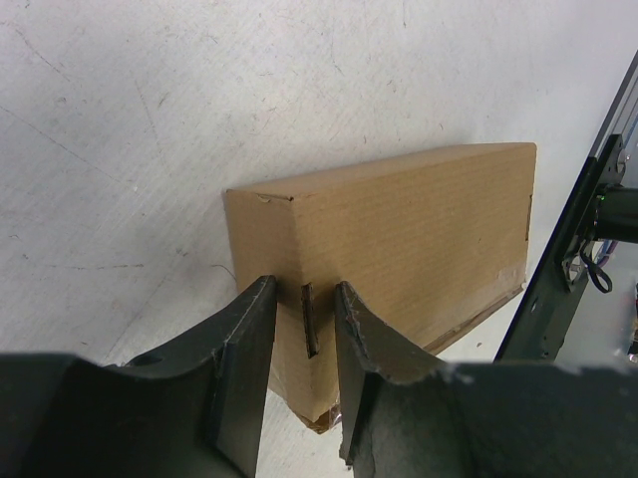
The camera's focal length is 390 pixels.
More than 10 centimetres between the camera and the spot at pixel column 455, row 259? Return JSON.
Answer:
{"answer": true}
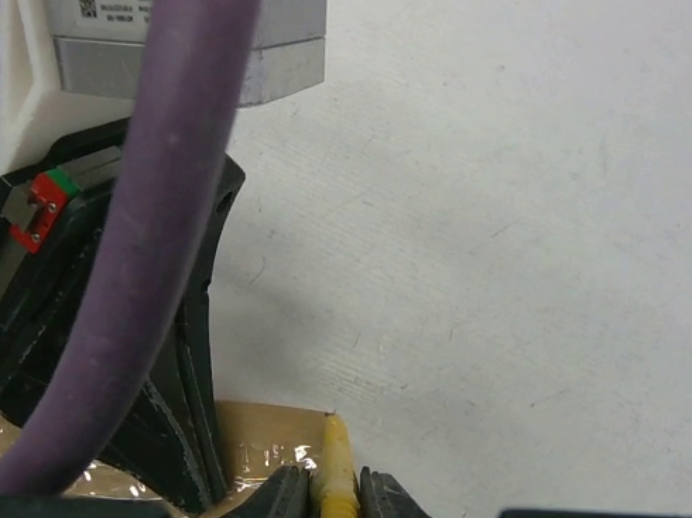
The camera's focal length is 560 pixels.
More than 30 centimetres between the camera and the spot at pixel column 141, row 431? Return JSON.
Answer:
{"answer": false}
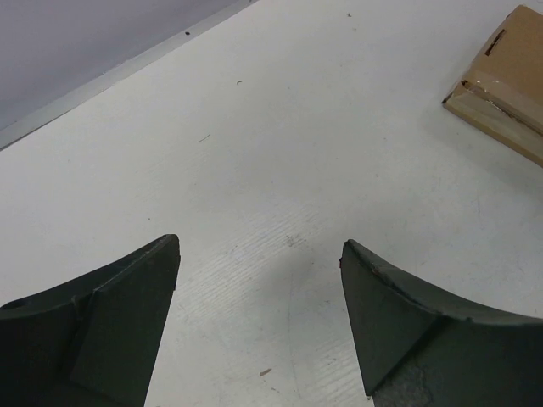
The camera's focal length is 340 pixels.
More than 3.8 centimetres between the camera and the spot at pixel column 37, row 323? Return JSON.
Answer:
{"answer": true}
